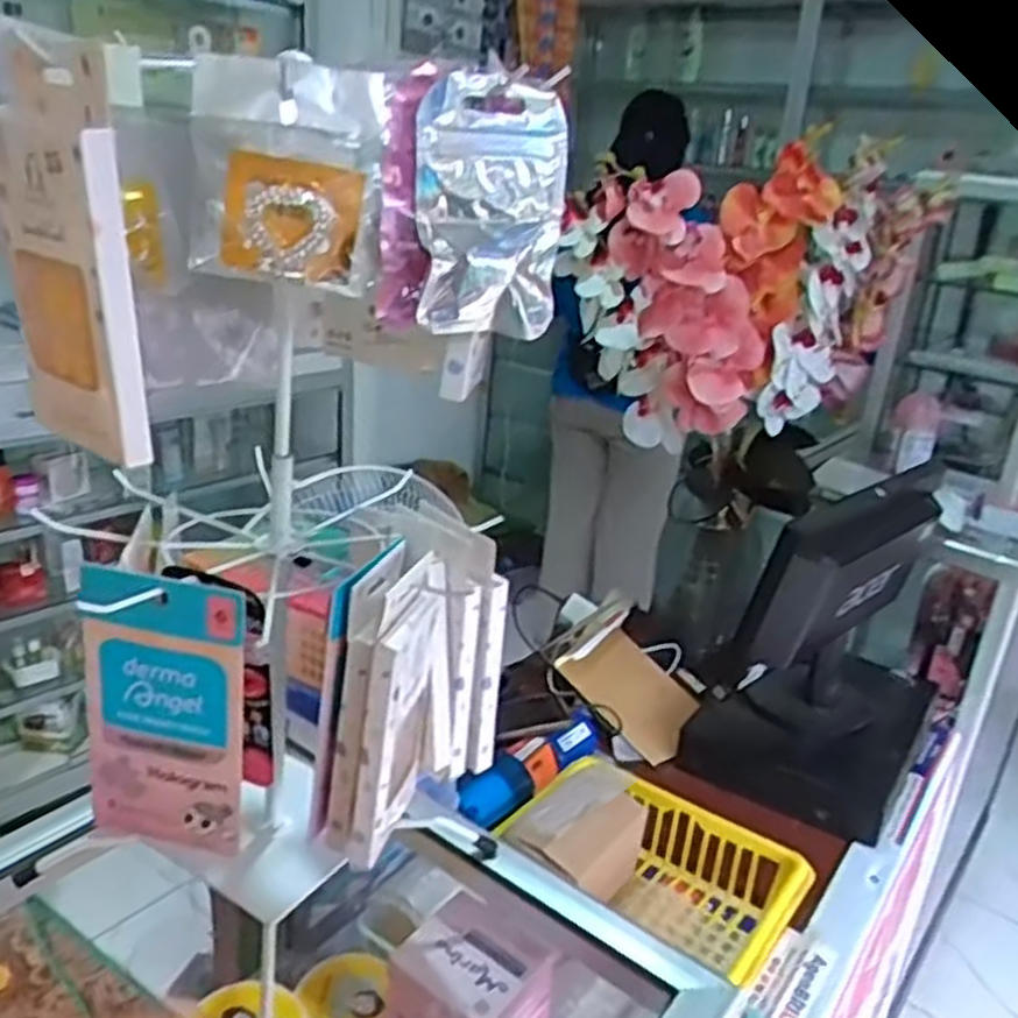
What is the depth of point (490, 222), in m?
0.35
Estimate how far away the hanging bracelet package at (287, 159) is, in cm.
30.8
